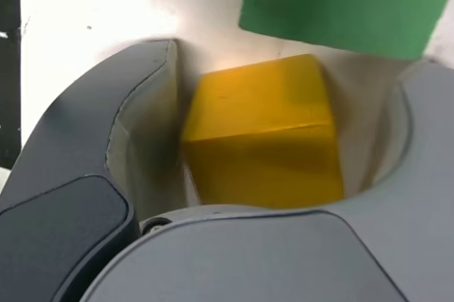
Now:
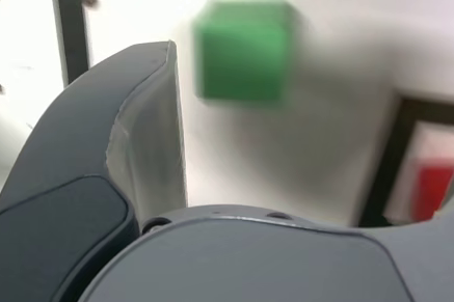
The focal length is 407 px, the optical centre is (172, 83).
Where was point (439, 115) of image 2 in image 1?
out of view
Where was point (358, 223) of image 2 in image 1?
hidden
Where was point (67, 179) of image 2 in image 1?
on the gripper
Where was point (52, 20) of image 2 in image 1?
out of view
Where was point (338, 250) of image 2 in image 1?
on the gripper
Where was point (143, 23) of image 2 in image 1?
out of view
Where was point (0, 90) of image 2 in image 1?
out of view
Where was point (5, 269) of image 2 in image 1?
on the gripper
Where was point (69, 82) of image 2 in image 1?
out of view
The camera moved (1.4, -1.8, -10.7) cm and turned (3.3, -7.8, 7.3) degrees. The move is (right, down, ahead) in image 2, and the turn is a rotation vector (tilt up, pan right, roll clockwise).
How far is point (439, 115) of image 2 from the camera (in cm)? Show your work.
In image 1: out of view, so can't triangulate
Estimated depth ≈ 21.0 cm
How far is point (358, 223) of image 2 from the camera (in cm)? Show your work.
In image 1: hidden, so can't triangulate
Estimated depth ≈ 25.5 cm
